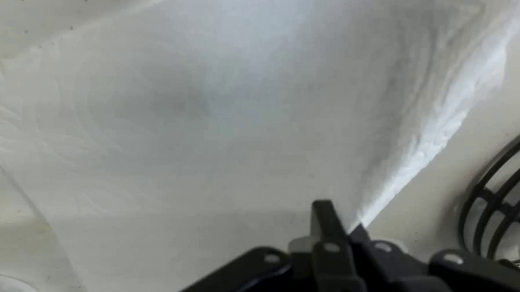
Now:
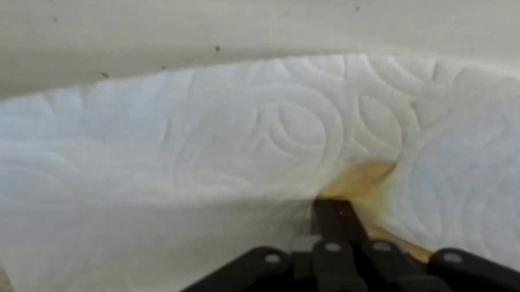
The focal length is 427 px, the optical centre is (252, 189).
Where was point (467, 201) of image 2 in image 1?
[254, 184]
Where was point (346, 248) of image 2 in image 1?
on the gripper
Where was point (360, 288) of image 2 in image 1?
on the gripper
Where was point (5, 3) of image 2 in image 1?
out of view
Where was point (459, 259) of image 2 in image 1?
on the gripper
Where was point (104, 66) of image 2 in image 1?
out of view
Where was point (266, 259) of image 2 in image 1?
on the gripper
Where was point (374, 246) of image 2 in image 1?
on the gripper
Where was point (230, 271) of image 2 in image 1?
on the gripper
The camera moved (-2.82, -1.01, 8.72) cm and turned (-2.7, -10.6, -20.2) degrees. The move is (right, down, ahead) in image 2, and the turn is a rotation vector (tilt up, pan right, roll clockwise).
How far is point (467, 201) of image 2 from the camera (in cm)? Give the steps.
Match in image 1: (254, 184)
Lens distortion: small
With the camera's turn undone = (254, 184) rotated by (2.7, 10.6, 20.2) degrees = (338, 179)
Parallax in x = 338 − 467 = -129 px
Pixels from centre = 338 − 252 = 86 px
Depth = (focal length × move right − pixels from centre × move ahead) ÷ parallax = (427 × (-2.82) − 86 × 8.72) ÷ (-129) = (-1204.14 − 749.92) ÷ (-129) = -1954.06 ÷ (-129) = 15.1 cm
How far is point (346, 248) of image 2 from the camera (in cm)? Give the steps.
Match in image 1: it moves with the camera, so can't triangulate
Depth ≈ 12.7 cm
